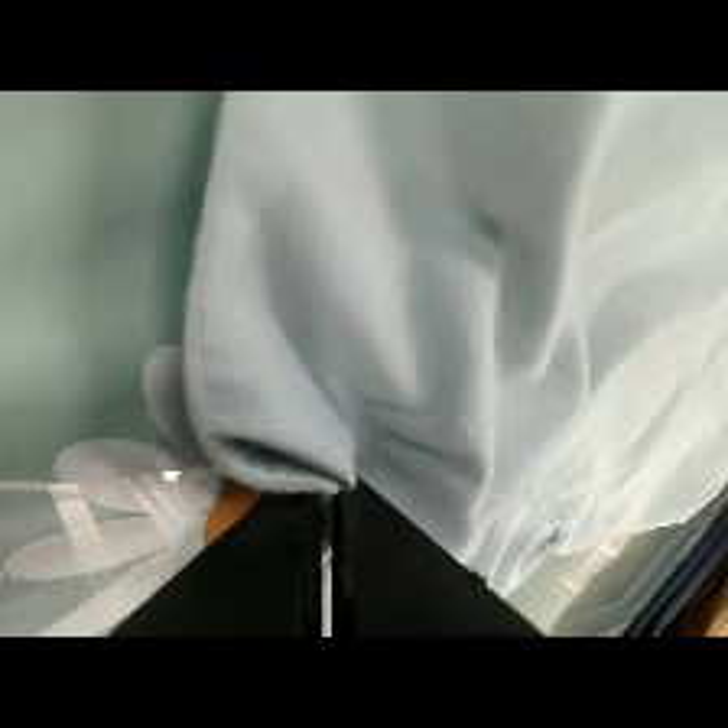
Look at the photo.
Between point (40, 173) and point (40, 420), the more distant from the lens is point (40, 420).
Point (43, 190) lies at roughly 10 cm from the camera.
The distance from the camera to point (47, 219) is 10 cm.
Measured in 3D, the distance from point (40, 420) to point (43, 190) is 4 cm.
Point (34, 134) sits 10 cm from the camera.
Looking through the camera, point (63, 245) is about 11 cm away.
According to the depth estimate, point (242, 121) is 11 cm from the camera.
